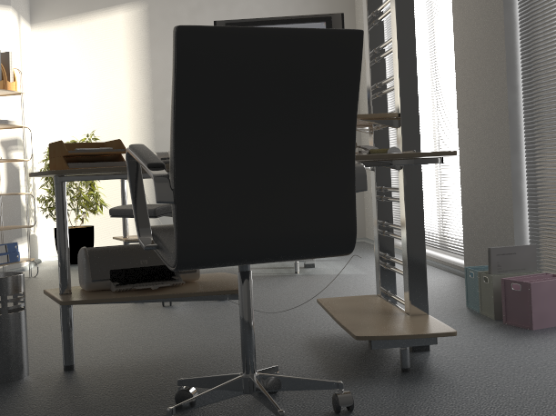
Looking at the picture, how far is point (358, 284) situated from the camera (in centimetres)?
481

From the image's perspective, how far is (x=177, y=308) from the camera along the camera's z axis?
4.29 m

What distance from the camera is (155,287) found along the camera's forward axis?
2947 mm

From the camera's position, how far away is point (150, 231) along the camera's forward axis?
2.29 metres

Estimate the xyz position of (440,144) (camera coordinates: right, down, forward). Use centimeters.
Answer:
(112, -43, 549)

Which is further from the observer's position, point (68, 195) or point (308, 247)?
point (68, 195)

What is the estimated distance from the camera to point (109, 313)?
13.9 ft

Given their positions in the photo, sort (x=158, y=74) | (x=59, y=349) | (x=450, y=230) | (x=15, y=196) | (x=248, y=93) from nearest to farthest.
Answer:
1. (x=248, y=93)
2. (x=59, y=349)
3. (x=450, y=230)
4. (x=15, y=196)
5. (x=158, y=74)

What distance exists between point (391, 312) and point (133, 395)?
103 centimetres

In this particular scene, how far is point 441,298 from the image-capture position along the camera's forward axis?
416cm

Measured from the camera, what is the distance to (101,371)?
9.75 ft

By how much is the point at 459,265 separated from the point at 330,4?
3.49 meters

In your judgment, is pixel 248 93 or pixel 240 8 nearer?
pixel 248 93

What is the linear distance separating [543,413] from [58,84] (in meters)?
6.07

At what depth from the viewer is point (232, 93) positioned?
196 cm

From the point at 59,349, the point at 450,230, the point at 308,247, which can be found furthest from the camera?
the point at 450,230

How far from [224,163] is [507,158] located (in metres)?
2.53

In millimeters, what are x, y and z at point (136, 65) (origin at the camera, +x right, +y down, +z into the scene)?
(-1305, -1312, 7425)

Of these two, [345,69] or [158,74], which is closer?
[345,69]

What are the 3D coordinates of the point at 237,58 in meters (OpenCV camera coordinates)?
(-0.10, -0.36, 1.94)

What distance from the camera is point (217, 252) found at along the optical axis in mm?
2024

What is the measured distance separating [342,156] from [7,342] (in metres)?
1.48

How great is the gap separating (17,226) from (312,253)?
14.5ft
